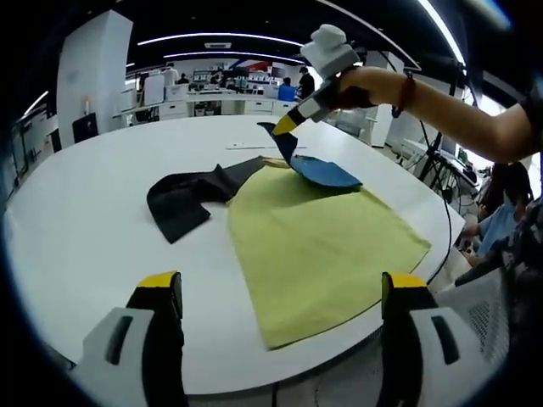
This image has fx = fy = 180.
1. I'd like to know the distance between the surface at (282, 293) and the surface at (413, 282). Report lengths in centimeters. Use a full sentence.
The estimated distance from the surface at (413, 282) to the surface at (282, 293) is 15.7 cm.
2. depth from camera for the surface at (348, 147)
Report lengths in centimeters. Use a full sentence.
The surface at (348, 147) lies at roughly 75.5 cm from the camera.
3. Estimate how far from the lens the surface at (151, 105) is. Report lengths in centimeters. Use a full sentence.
Seen from the camera, the surface at (151, 105) lies at a depth of 154.2 cm.
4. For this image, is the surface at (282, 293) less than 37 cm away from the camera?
yes
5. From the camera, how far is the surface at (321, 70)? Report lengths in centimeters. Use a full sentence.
The surface at (321, 70) is at a depth of 19.4 cm.
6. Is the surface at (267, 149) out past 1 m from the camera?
no
